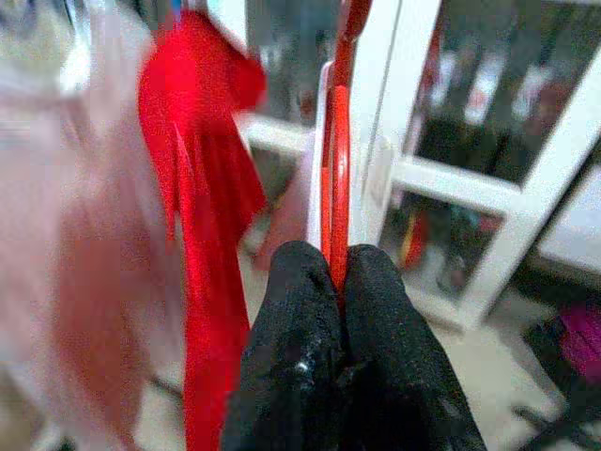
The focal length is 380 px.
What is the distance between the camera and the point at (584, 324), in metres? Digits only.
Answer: 0.884
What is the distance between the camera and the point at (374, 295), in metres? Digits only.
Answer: 0.073
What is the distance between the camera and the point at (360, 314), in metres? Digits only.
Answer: 0.071
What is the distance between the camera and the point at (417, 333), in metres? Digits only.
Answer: 0.065
